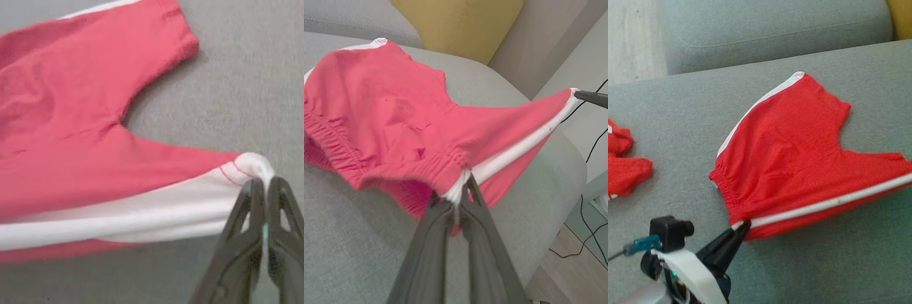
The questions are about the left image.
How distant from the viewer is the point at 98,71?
347mm

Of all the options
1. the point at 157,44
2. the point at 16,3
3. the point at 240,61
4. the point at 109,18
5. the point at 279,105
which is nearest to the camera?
the point at 279,105

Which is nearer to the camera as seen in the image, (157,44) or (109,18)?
(157,44)

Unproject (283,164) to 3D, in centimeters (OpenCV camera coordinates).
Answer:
(9.4, 0.9, 23.5)

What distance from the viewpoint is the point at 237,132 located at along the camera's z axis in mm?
263

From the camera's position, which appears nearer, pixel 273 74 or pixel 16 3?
pixel 273 74

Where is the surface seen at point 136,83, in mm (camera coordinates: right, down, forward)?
(-12, -61, 324)

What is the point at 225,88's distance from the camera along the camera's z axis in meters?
0.294

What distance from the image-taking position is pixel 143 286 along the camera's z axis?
230 mm

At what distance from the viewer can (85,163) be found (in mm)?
273

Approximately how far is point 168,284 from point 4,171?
151 mm

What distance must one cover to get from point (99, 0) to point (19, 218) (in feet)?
0.988

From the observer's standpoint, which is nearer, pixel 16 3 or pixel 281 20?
pixel 281 20

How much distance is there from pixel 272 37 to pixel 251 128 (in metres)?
0.116

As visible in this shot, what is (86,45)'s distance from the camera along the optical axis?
0.374 m

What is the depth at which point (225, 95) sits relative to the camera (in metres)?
0.290

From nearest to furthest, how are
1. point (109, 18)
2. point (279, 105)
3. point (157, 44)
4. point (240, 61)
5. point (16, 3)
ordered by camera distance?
point (279, 105) < point (240, 61) < point (157, 44) < point (109, 18) < point (16, 3)

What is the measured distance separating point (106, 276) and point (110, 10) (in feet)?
0.928

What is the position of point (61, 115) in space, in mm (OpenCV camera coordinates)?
(-74, -31, 327)

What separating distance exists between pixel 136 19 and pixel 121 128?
5.66 inches

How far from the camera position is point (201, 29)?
0.357m

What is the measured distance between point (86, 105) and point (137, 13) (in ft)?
0.417

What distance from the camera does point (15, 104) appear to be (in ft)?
1.116
